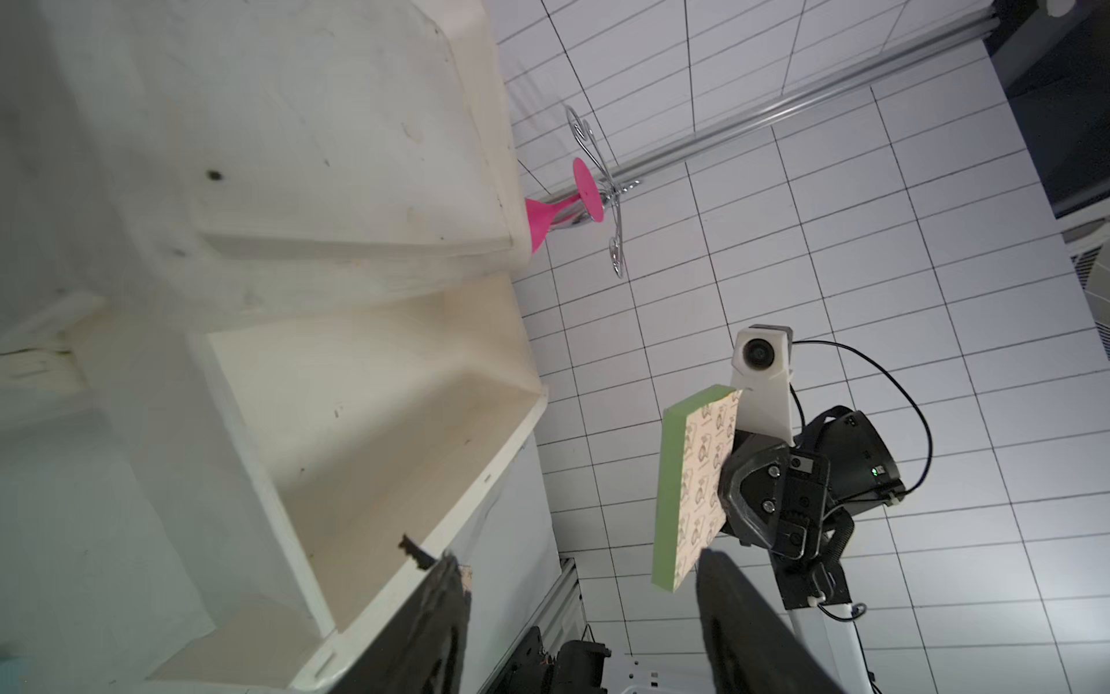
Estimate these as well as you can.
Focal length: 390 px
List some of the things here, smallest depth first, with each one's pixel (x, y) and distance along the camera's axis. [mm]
- white plastic container: [200, 165], 117 mm
- metal rail: [961, 31], 621 mm

